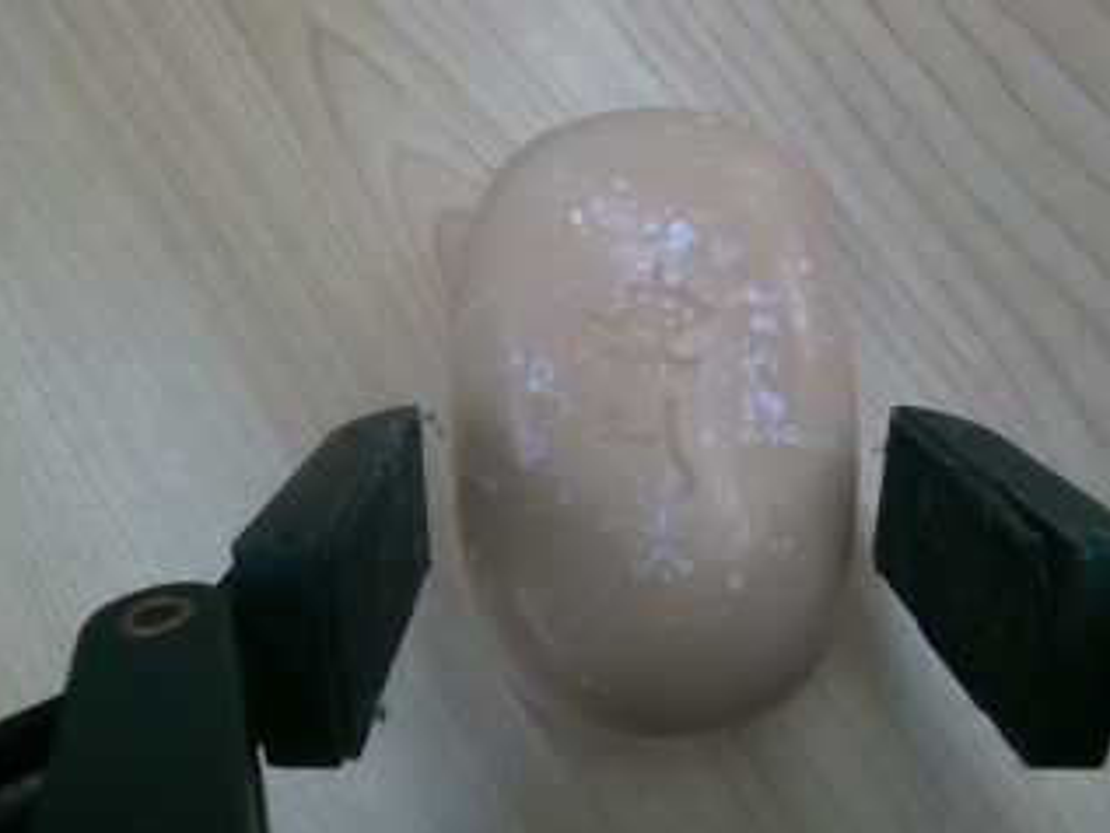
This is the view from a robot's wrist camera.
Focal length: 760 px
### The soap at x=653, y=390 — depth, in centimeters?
8.3 centimeters.

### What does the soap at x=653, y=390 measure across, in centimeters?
4.6 centimeters.

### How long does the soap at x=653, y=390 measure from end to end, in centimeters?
8.0 centimeters.

